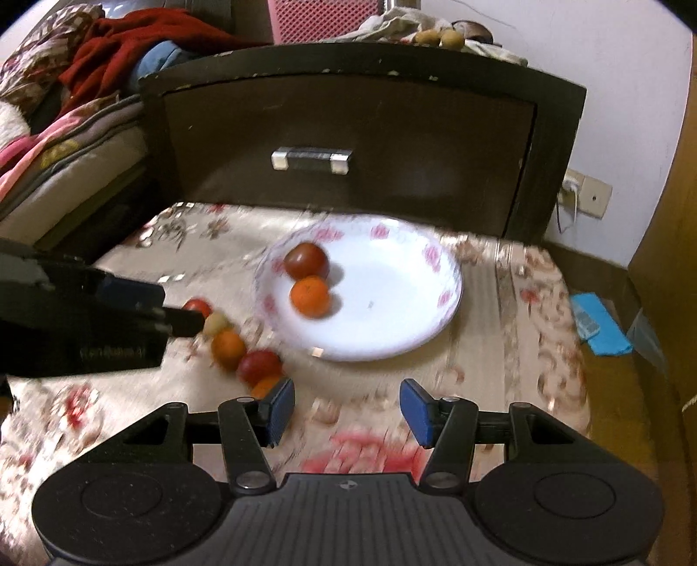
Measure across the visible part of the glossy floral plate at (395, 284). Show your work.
Actual size ≈ 17.3 cm
Edges: (255, 290), (462, 286)
Size in the image = √((462 − 255)² + (290 − 286)²) = 207 px
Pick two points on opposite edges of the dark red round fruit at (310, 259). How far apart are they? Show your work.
Actual size ≈ 4.0 cm
Edges: (283, 261), (328, 259)
Size in the image = √((328 − 283)² + (261 − 259)²) = 45 px
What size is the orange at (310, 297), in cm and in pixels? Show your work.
Actual size ≈ 3.5 cm
Edges: (304, 278), (317, 317)
Size in the image = √((317 − 304)² + (317 − 278)²) = 41 px
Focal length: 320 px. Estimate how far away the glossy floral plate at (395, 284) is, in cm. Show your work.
Distance from the camera = focal length × actual size ÷ size in the image = 320 × 17.3 ÷ 207 = 26.7 cm
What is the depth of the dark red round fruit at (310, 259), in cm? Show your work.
Distance from the camera = focal length × actual size ÷ size in the image = 320 × 4.0 ÷ 45 = 28.4 cm
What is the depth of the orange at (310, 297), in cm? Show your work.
Distance from the camera = focal length × actual size ÷ size in the image = 320 × 3.5 ÷ 41 = 27.3 cm
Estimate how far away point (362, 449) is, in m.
0.20
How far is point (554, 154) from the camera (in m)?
0.24
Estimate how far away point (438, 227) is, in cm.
34.8
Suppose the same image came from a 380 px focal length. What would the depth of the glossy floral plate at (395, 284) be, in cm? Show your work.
Distance from the camera = focal length × actual size ÷ size in the image = 380 × 17.3 ÷ 207 = 31.8 cm
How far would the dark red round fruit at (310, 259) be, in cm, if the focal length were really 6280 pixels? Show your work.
Distance from the camera = focal length × actual size ÷ size in the image = 6280 × 4.0 ÷ 45 = 558.2 cm
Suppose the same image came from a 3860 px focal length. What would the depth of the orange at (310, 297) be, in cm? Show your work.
Distance from the camera = focal length × actual size ÷ size in the image = 3860 × 3.5 ÷ 41 = 329.5 cm
